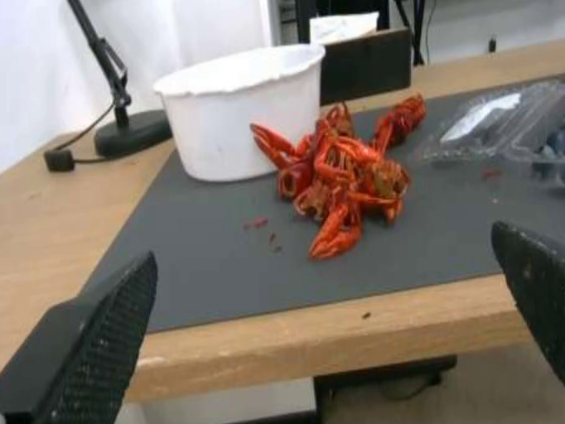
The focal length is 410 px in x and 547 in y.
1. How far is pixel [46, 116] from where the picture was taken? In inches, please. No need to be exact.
Roughly 35 in from the viewpoint.
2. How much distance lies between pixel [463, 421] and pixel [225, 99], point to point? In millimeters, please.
That's roughly 1008 mm.
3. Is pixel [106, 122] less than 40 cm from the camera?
No
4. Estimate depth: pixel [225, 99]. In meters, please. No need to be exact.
Maybe 0.44 m.
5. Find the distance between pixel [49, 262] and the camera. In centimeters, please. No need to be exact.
Estimated at 41 cm.
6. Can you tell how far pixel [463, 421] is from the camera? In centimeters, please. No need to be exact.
110 cm or so.
